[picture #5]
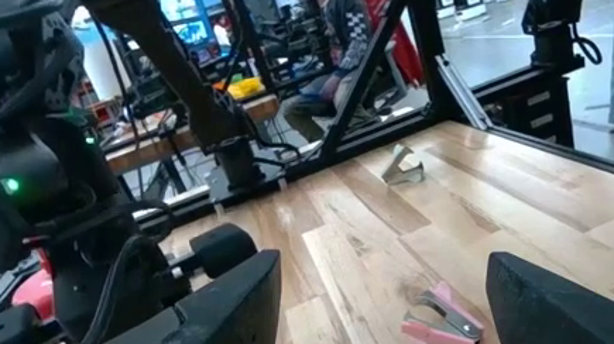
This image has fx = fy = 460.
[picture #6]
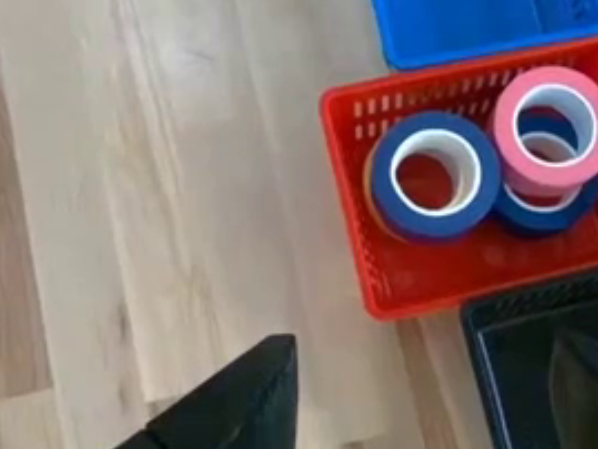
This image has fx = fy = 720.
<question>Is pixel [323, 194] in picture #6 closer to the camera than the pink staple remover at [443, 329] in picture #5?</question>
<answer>No.</answer>
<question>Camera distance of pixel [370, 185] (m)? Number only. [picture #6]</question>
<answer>0.350</answer>
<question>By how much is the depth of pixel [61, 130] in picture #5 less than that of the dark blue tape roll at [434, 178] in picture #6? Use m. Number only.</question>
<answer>0.100</answer>
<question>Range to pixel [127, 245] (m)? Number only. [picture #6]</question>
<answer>0.395</answer>
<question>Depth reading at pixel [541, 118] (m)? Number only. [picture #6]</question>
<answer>0.367</answer>
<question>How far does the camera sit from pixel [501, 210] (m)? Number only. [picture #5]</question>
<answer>0.459</answer>
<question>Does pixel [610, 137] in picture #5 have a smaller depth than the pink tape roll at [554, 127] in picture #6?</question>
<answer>No.</answer>
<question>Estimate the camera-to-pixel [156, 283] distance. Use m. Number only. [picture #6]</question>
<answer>0.390</answer>
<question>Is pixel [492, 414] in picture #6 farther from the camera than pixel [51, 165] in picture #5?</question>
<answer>Yes.</answer>
